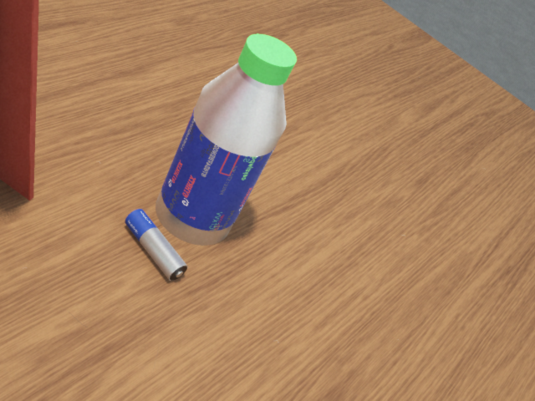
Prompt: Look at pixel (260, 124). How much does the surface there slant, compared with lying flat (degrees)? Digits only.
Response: 62

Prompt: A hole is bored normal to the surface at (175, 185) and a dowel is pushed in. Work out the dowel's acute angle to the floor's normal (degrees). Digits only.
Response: 90

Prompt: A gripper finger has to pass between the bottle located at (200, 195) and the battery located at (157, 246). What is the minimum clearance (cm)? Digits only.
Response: 1.2

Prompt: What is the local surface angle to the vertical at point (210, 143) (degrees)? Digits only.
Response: 1

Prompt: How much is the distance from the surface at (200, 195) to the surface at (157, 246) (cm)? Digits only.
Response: 4.1

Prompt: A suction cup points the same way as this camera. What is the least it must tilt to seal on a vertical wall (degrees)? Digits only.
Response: 39

